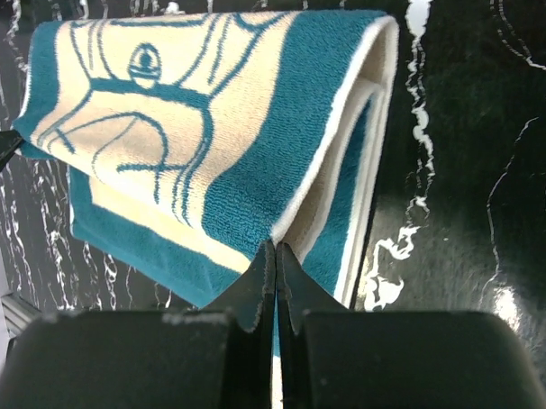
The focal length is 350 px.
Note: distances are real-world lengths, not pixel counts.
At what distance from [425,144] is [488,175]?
0.111 ft

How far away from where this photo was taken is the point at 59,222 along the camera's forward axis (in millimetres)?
475

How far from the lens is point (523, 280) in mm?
170

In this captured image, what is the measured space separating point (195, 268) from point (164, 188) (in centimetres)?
12.5

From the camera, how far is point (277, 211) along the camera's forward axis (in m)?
0.15

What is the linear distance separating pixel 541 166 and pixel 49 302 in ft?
2.12

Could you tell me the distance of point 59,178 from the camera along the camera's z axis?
44.9cm

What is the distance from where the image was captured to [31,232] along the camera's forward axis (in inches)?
21.46

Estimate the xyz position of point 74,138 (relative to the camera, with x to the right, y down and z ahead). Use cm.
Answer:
(-15.6, -5.2, 27.9)

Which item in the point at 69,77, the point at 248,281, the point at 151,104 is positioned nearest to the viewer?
the point at 248,281

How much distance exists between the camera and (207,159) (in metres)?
0.20

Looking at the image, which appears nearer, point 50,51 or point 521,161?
point 521,161

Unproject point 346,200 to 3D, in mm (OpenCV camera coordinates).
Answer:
(43, -2, 206)

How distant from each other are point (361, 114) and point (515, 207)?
0.09 m

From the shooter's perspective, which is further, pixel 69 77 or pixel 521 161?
pixel 69 77

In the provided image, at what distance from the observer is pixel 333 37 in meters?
0.17

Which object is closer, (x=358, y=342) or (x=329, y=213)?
(x=358, y=342)

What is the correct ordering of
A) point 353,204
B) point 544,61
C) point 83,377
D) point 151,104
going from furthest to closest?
point 151,104 > point 353,204 > point 544,61 > point 83,377

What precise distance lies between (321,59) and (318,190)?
6.4 cm

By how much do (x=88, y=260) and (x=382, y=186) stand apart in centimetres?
39.3

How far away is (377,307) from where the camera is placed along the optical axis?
8.68 inches

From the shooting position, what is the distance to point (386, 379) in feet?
0.10

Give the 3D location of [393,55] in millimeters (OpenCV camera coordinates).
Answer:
(61, -75, 176)
